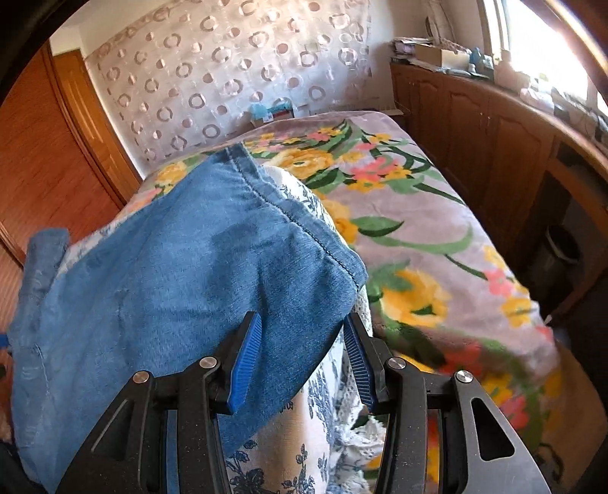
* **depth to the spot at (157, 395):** 6cm
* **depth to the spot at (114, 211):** 116cm
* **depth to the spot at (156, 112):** 159cm
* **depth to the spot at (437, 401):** 6cm
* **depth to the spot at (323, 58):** 137cm
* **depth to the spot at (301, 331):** 11cm
